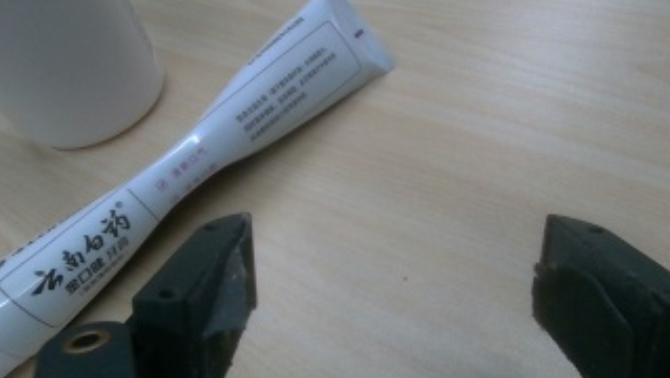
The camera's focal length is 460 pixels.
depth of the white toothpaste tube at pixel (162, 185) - 15.1 cm
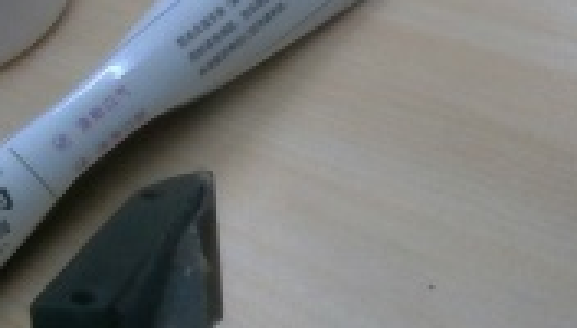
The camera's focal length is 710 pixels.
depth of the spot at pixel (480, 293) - 14.5 cm
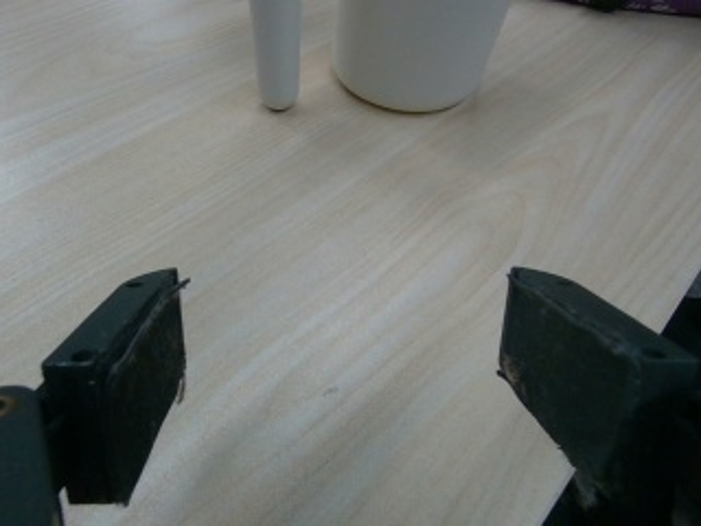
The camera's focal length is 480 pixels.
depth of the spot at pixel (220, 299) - 14.4 cm
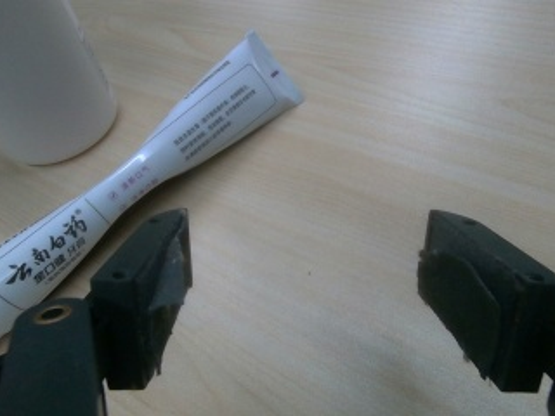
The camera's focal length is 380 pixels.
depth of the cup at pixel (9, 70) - 16.1 cm
